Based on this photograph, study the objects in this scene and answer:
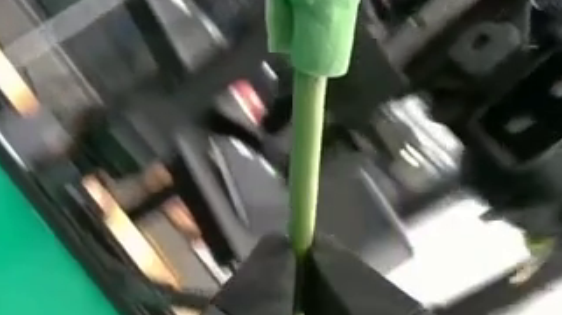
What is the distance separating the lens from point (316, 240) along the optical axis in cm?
10.3

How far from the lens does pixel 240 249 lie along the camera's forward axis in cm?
92.3

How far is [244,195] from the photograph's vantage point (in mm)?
1029

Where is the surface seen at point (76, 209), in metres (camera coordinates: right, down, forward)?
(-0.224, 0.056, 0.599)

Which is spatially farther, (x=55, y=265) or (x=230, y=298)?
(x=55, y=265)

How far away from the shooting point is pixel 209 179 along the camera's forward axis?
3.169 feet

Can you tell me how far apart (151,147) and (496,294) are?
384mm

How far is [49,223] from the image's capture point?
0.575 meters

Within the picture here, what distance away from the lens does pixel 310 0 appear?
87 mm

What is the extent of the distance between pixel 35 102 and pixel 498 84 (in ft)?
1.929

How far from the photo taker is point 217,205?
3.088 feet

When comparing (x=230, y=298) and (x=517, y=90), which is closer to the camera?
(x=230, y=298)

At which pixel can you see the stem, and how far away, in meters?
(307, 167), 0.095 meters

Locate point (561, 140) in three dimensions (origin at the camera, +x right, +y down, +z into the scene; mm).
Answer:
(94, -6, 200)

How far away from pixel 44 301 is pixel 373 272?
19.32 inches

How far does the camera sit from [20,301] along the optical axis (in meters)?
0.474

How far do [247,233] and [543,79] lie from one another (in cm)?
79.2

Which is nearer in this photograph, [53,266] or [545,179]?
[545,179]
